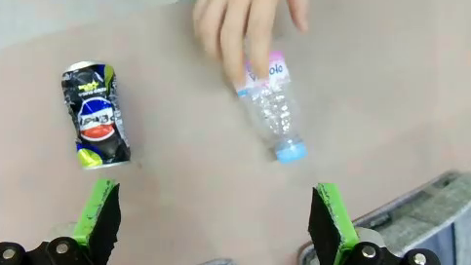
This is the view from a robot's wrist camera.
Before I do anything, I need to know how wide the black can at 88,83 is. about 5 cm
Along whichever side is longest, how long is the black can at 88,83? about 11 cm
